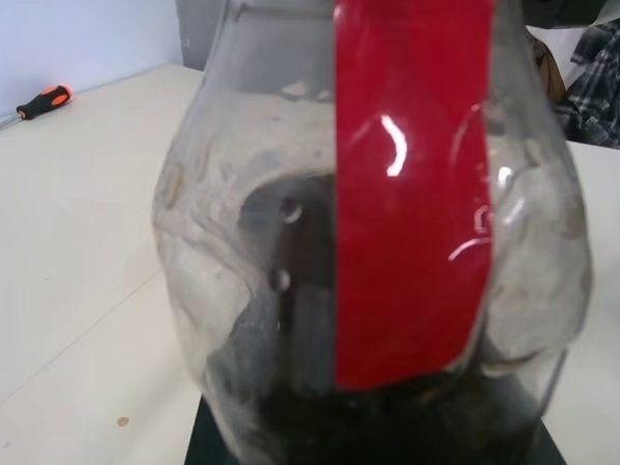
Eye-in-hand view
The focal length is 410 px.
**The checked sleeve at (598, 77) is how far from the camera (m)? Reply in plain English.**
The checked sleeve at (598, 77) sits about 1.041 m away.

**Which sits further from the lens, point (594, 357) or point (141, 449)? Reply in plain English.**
My answer is point (594, 357).

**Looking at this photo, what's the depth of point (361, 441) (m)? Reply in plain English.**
Point (361, 441) sits about 0.064 m away.

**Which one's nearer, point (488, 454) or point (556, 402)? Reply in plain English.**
Point (488, 454) is in front.

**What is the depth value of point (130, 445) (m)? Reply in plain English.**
It's 0.206 m away.

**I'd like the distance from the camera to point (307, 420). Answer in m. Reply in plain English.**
Maybe 0.070 m.

